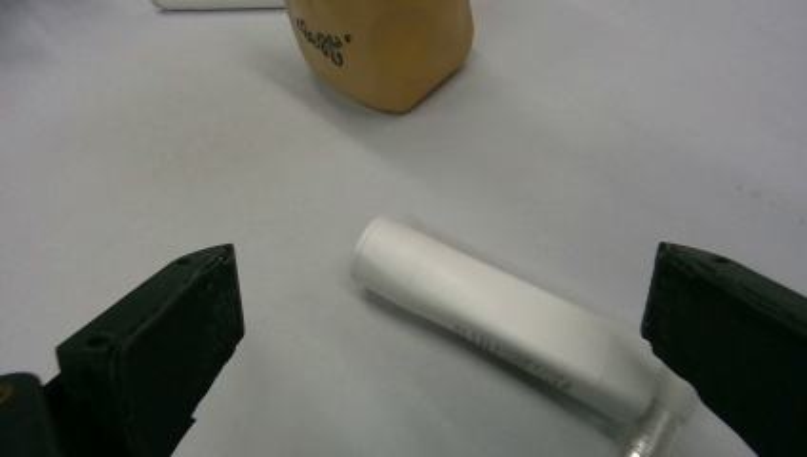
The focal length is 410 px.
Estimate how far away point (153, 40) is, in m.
0.249
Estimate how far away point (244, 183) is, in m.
0.177
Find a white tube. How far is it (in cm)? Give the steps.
Location: (568, 345)
Edges: (361, 236), (689, 410)
Apparent span = √((689 − 361)² + (410 − 236)²) = 371 px
Actual span ≈ 10.0 cm
Depth = focal length × actual span / apparent span = 410 × 10.0 / 371 = 11.1 cm
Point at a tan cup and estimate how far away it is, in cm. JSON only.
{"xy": [385, 48], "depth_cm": 15.6}
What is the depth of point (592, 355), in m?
0.104
